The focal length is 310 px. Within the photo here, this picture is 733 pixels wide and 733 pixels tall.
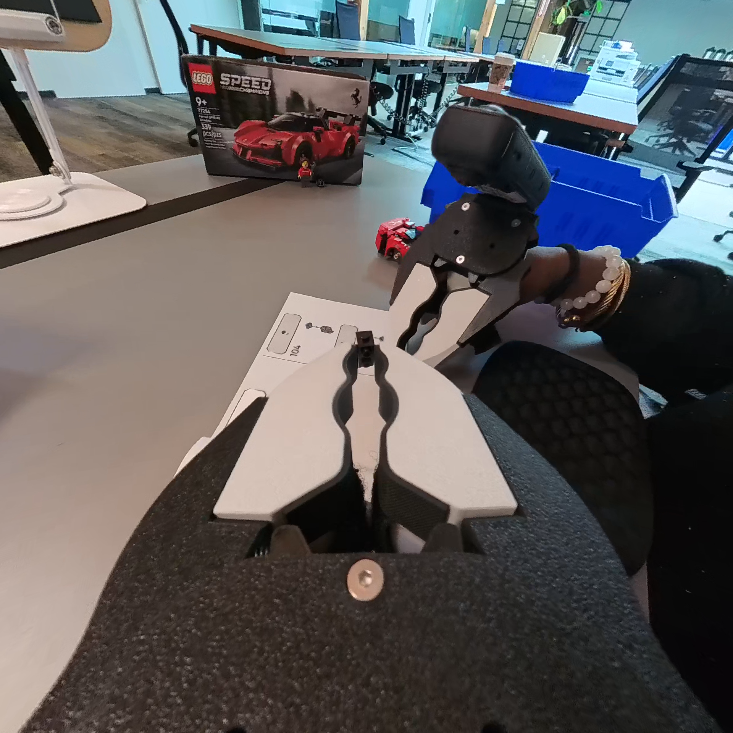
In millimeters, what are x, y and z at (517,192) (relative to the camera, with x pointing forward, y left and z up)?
(190, -93, 107)

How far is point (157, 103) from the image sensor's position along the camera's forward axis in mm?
3510

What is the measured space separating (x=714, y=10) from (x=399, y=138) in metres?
4.422

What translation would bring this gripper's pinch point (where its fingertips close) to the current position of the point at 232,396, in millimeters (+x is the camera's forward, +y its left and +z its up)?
(85, 100, -31)

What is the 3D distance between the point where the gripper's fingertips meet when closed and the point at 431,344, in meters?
0.102

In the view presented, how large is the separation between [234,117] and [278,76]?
0.284ft

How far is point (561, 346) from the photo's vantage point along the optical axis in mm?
318

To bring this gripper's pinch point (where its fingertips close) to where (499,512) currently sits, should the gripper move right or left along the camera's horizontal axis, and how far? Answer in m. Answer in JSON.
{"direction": "right", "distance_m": 0.028}

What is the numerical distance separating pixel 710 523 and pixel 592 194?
34.3cm

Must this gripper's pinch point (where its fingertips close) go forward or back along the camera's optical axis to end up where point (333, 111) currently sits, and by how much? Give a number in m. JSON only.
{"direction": "forward", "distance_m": 0.341}

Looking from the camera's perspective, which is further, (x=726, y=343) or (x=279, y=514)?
(x=726, y=343)

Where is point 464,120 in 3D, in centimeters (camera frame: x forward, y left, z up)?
(15.3, -4.9, 12.3)

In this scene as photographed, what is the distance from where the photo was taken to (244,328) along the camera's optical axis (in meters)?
0.281

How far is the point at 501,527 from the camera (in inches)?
2.40

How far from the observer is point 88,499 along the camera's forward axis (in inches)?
6.78

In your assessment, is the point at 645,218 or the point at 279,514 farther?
the point at 645,218

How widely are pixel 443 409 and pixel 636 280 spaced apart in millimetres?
268

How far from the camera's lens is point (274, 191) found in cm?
50.4

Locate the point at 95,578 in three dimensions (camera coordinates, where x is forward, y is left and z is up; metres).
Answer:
(0.150, 0.132, -0.103)

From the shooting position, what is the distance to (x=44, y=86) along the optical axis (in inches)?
118.27

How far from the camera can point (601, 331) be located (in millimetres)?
285

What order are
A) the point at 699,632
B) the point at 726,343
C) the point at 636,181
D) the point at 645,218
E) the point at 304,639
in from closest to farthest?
the point at 304,639 < the point at 699,632 < the point at 726,343 < the point at 645,218 < the point at 636,181

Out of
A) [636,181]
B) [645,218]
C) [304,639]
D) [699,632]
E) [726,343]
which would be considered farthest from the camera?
[636,181]

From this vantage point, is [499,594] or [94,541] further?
[94,541]

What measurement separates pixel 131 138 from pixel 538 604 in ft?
12.484

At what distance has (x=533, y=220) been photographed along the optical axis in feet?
0.692

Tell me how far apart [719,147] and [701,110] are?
5548 millimetres
